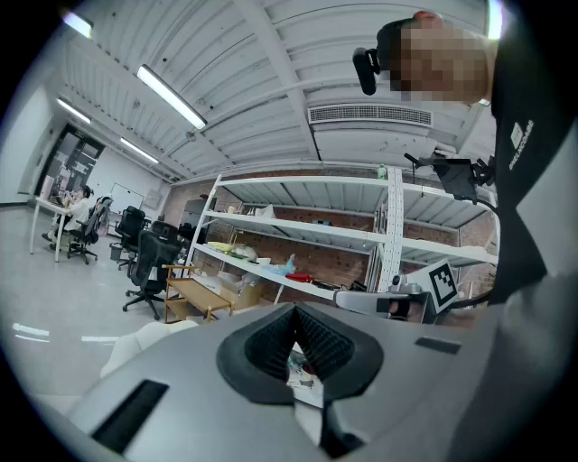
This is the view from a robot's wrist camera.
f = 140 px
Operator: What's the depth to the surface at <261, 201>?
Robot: 1980 mm.
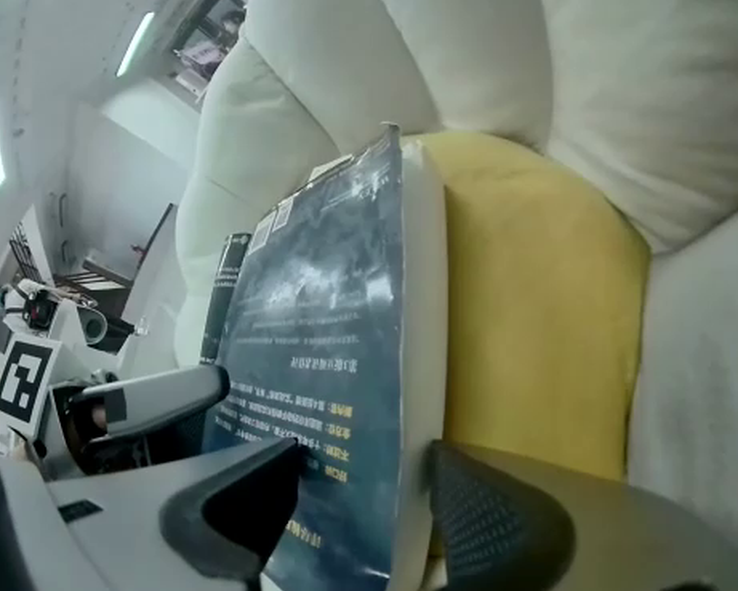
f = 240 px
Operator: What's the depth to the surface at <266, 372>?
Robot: 117 mm.
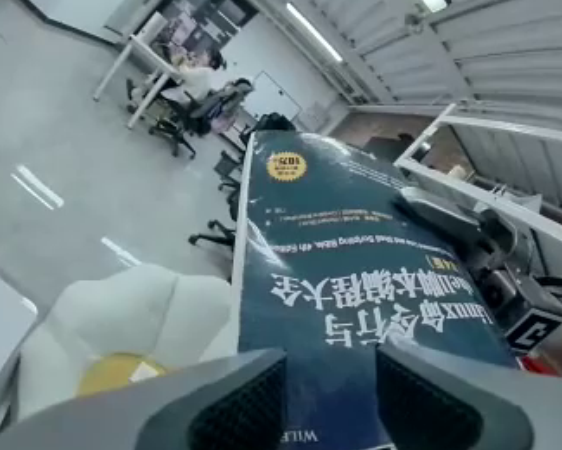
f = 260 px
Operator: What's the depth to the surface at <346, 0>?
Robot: 2768 mm.
